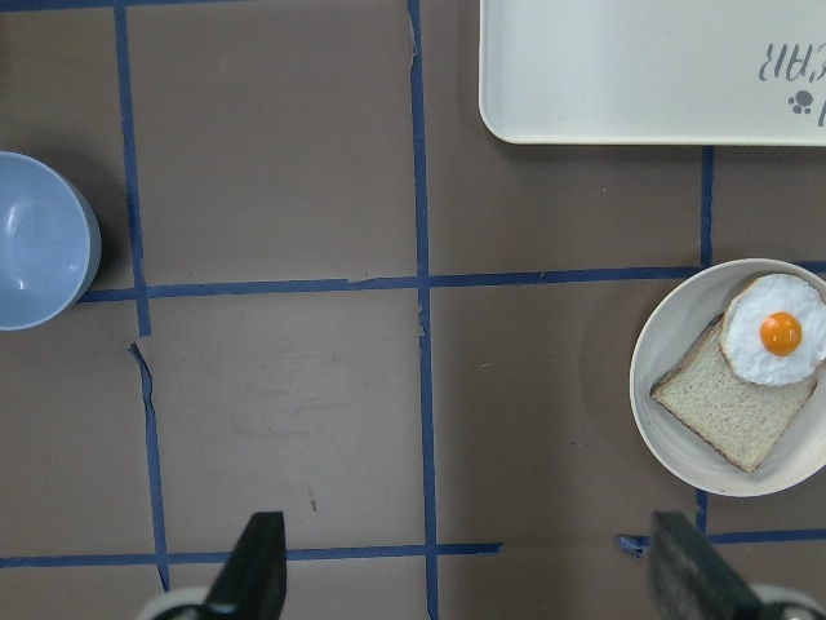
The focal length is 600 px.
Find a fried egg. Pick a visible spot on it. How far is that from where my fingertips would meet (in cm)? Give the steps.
Where the fingertips would meet: at (462, 526), depth ≈ 16.0 cm
Fried egg: at (772, 336), depth ≈ 48.2 cm
Ahead = object depth - fingertip depth = 48.2 - 16.0 = 32.2 cm
Right of the fingertips ≈ 27.4 cm
Down from the fingertips ≈ -3.6 cm
Distance = sqrt(ahead^2 + right^2 + down^2) = sqrt(32.2^2 + 27.4^2 + (-3.6)^2) = 42.4 cm
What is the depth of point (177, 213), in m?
0.504
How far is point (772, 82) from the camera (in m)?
0.491
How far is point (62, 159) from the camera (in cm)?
49.9
